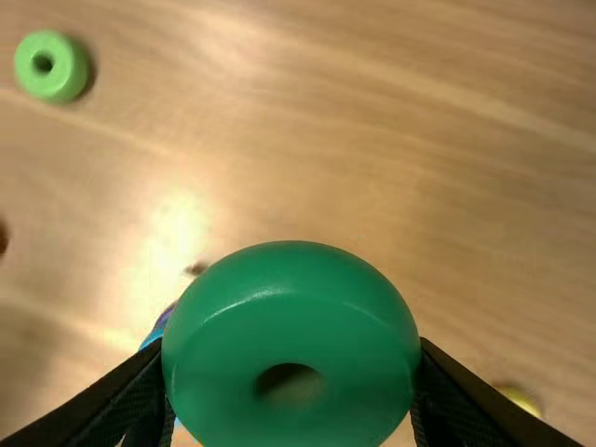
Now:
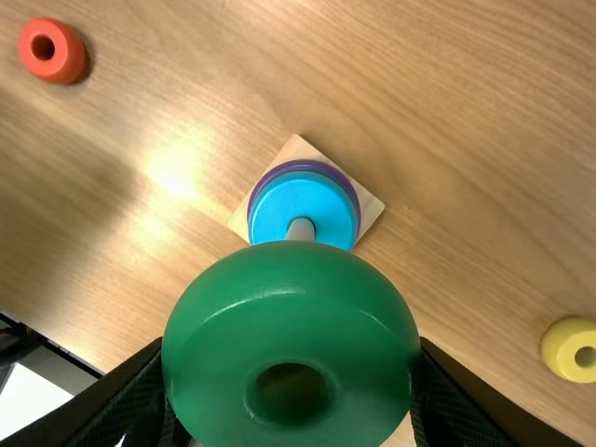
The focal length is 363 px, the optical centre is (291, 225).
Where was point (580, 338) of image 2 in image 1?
hidden
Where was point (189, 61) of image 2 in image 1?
[87, 221]
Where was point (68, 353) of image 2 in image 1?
out of view
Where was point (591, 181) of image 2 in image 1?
[470, 255]
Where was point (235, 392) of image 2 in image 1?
moved
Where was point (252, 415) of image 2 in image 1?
moved
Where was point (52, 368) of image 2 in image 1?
out of view
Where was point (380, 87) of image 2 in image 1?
[254, 211]
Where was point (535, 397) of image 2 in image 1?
out of view
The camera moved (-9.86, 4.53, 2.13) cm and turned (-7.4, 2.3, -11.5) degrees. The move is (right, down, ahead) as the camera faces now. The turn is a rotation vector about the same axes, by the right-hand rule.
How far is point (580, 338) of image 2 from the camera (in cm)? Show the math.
Match in image 1: hidden, so can't triangulate
Estimated depth ≈ 26.4 cm
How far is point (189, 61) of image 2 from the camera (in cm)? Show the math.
Match in image 1: (87, 221)
Lens distortion: small
Corrected for the turn = (87, 221) rotated by (7.4, -2.3, 11.5) degrees = (74, 129)
Disparity in x = 74 - 189 = -115 px
Pixels from centre = 74 - 291 = -217 px
Depth = (focal length * move right - pixels from centre * move ahead) / disparity = (363 * (-9.86) - (-217) * 2.13) / (-115) = (-3579.18 - (-462.21)) / (-115) = -3116.97 / (-115) = 27.1 cm
